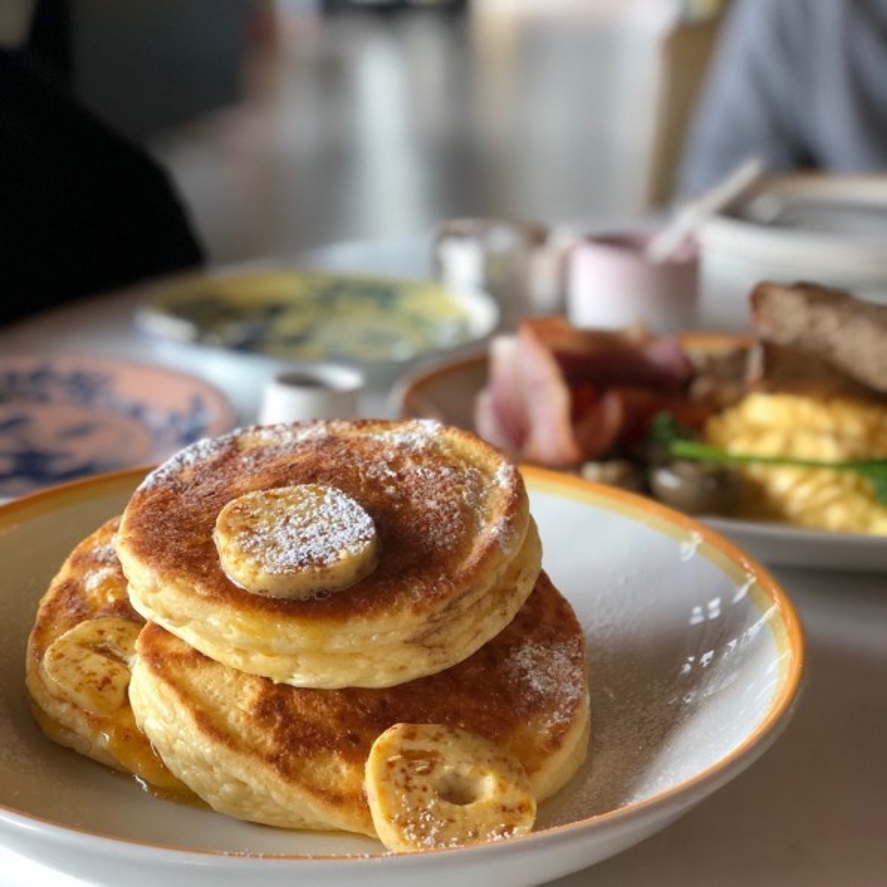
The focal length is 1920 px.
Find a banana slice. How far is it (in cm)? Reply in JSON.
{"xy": [444, 789], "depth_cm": 45.5}
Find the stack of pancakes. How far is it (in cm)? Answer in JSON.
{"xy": [322, 635], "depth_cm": 45.3}
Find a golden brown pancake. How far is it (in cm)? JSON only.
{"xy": [340, 726], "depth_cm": 46.6}
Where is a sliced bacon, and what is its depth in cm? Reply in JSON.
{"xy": [580, 391], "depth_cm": 77.3}
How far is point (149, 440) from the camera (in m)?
0.831
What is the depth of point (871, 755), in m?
0.548
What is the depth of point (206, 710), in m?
0.466
